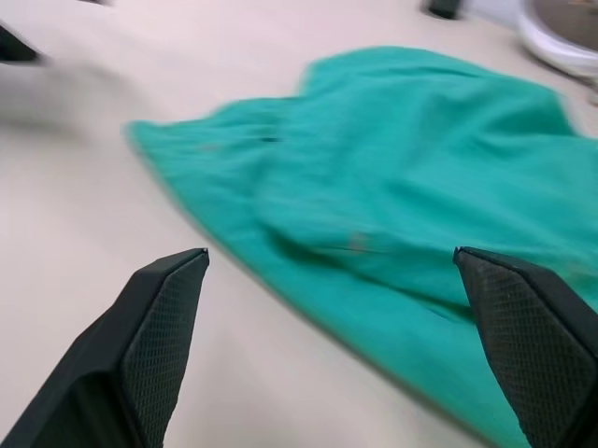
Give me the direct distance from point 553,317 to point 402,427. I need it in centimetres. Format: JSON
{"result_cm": 8.8}
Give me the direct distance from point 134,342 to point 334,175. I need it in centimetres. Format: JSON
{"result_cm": 15.7}
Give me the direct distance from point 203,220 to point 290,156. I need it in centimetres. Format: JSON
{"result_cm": 6.1}
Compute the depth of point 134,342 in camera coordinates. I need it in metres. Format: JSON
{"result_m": 0.061}
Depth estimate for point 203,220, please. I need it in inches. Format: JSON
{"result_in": 7.2}
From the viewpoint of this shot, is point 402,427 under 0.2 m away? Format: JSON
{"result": true}
